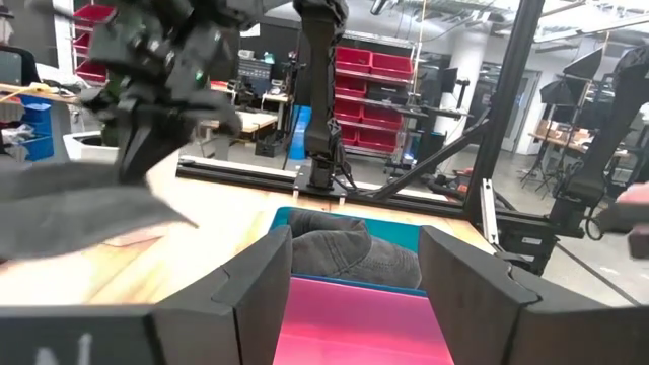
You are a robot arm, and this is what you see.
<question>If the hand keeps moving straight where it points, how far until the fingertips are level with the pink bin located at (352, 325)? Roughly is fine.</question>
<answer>~19 cm</answer>
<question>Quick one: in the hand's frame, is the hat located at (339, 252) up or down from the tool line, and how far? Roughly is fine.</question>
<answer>Down: 15 cm</answer>
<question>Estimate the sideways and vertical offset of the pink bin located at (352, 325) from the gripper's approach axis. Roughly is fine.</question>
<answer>Right: 2 cm, down: 21 cm</answer>
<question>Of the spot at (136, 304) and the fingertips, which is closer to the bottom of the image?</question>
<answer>The spot at (136, 304)</answer>
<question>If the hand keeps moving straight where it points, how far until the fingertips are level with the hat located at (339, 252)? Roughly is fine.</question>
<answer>~24 cm</answer>
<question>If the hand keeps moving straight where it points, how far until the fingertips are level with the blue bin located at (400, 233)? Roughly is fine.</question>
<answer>~38 cm</answer>
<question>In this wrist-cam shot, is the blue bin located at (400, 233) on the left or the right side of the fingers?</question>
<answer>Right</answer>
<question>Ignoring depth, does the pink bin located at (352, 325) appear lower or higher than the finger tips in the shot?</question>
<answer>Lower</answer>
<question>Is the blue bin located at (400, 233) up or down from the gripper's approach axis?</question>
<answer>Down</answer>
